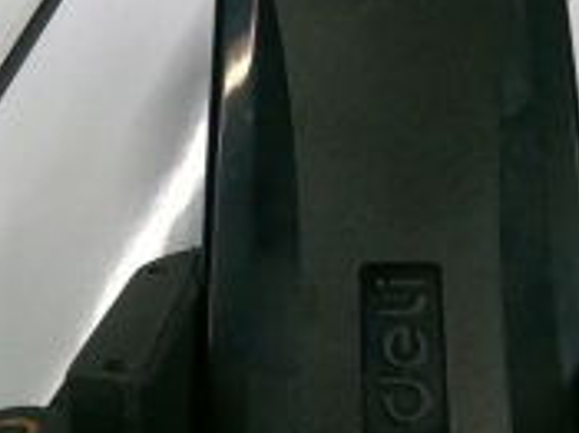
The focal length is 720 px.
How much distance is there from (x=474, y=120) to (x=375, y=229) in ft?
0.059

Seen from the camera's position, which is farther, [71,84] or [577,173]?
[71,84]

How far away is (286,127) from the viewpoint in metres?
0.085

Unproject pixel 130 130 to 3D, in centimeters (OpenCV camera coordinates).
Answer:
(-2.8, -1.5, 13.2)

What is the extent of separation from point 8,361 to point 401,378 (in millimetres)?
73

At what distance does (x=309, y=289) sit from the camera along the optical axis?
7.9 centimetres

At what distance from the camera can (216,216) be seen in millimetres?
82

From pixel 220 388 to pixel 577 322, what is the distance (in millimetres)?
39

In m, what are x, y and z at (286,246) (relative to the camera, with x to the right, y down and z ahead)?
(0.000, 0.003, 0.081)

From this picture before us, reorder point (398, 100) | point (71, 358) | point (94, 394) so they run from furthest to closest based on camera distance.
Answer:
1. point (71, 358)
2. point (398, 100)
3. point (94, 394)

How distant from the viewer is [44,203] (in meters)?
0.128

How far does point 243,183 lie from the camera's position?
8.3 cm

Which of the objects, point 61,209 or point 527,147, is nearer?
point 527,147

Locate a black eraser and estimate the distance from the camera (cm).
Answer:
(395, 272), 7.9 cm

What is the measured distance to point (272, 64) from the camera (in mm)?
88

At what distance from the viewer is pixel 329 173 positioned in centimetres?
8.3

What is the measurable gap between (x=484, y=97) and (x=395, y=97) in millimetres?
11

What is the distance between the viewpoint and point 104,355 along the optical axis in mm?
69
